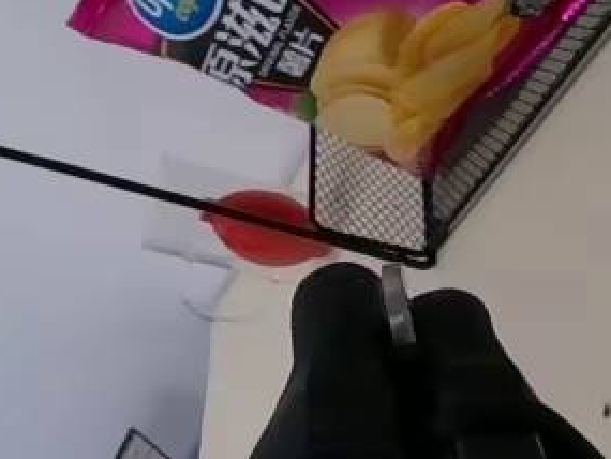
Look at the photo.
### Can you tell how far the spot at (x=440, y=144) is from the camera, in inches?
roughly 15.4 inches

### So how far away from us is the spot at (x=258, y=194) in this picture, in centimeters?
roughly 55.6 centimeters

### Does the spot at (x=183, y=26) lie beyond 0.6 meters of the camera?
no

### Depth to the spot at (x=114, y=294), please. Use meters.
roughly 0.914 meters

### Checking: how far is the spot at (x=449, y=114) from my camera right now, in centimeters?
roughly 36.9 centimeters

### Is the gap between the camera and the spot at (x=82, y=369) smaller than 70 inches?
yes

